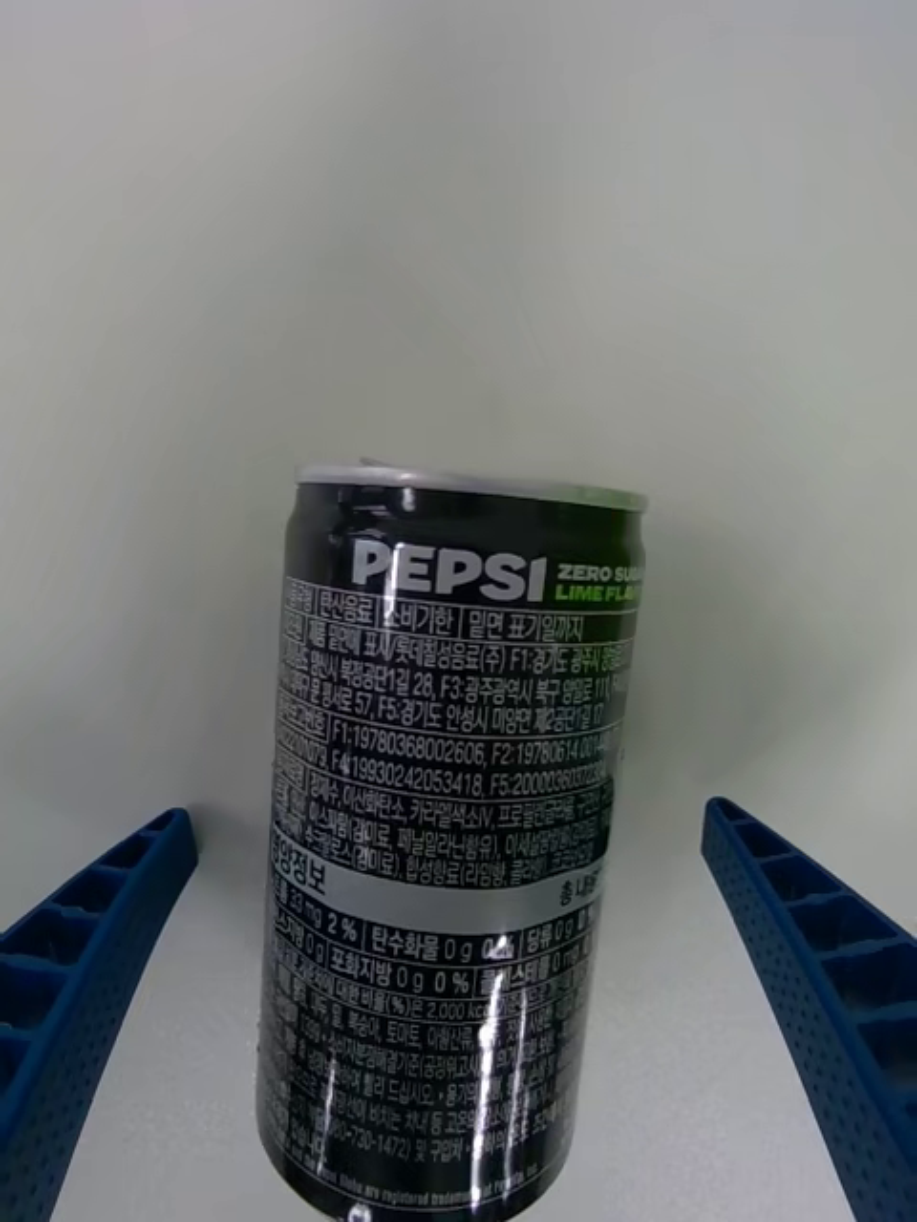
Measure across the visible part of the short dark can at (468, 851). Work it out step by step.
Physical size ≈ 4.7 cm
Edges: (270, 839), (604, 860)
Apparent size = √((604 - 270)² + (860 - 839)²) = 335 px
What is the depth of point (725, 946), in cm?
15.6
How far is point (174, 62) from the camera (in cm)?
13.2
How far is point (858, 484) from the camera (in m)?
0.157
